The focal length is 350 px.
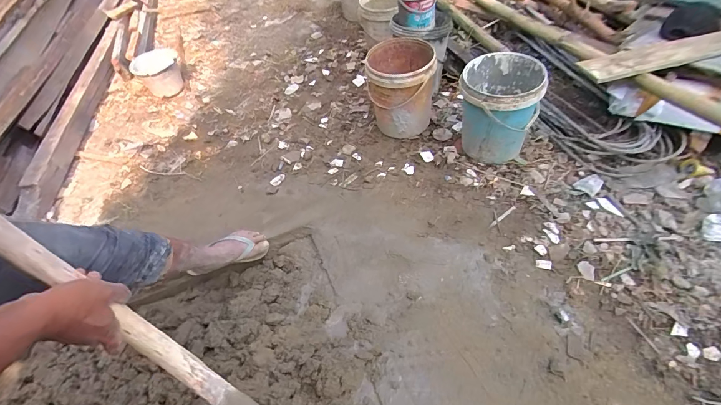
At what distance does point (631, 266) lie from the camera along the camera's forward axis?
1160 millimetres

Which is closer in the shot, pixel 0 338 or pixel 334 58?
pixel 0 338

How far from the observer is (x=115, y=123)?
2064 millimetres

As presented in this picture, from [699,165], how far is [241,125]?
6.841 feet

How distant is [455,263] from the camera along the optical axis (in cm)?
124.6

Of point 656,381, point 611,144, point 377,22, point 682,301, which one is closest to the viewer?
point 656,381

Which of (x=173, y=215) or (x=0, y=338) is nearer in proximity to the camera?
(x=0, y=338)

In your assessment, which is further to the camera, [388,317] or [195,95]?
[195,95]

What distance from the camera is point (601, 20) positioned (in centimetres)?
226.1

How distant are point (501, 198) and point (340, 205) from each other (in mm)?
652

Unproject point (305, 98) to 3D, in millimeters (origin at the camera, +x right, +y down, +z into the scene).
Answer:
(-325, -615, 2074)

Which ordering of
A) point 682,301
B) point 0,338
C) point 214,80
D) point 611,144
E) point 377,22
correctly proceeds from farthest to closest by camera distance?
point 214,80, point 377,22, point 611,144, point 682,301, point 0,338

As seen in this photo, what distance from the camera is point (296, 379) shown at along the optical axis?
860mm

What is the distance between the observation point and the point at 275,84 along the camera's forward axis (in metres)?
2.213

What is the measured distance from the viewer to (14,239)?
0.429 metres

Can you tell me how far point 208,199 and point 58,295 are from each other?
1.177 meters

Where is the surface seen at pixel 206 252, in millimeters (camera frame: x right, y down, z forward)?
(-456, 146, 1042)

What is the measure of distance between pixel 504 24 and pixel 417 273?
203.7 centimetres

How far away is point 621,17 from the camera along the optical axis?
220.1 centimetres

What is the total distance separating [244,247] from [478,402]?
809mm

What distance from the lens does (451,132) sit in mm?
1710

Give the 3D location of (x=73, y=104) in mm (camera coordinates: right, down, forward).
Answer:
(-1556, -530, 1914)

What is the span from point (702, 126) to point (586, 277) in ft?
2.919
